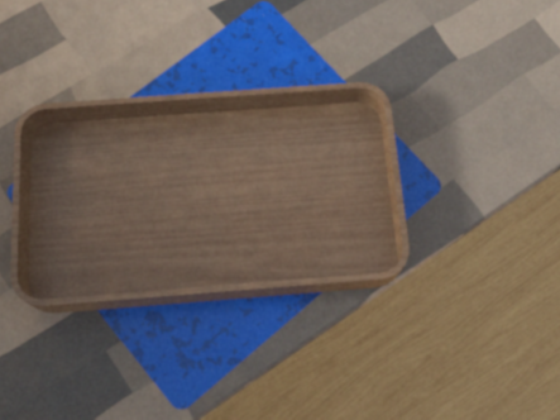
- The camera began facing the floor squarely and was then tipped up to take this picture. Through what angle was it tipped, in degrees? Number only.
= 17
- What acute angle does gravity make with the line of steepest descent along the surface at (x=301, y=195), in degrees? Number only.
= 90
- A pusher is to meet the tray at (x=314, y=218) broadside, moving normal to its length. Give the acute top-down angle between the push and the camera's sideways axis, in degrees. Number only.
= 86
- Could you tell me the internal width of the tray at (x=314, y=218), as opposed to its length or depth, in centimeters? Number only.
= 16.9
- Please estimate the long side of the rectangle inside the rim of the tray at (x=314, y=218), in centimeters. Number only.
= 31.9
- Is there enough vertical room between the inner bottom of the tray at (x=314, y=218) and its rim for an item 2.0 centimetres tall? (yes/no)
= Yes.
